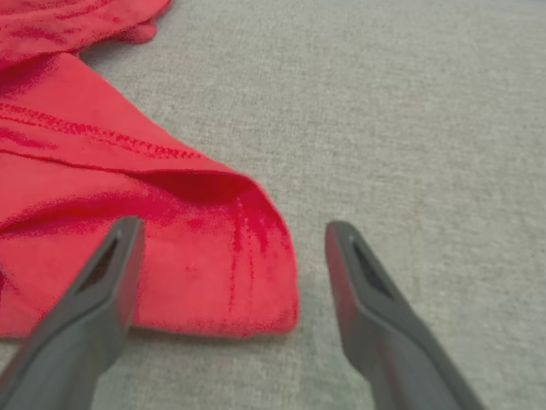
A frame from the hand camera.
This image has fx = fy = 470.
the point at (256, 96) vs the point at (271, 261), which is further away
the point at (256, 96)
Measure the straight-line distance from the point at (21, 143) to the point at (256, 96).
around 8.7 cm
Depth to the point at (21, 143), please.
around 14.3 cm
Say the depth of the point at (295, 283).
around 11.9 cm
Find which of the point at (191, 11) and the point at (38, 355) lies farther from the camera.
the point at (191, 11)
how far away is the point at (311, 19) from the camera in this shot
around 23.4 cm
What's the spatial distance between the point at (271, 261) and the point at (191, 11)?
around 16.2 cm
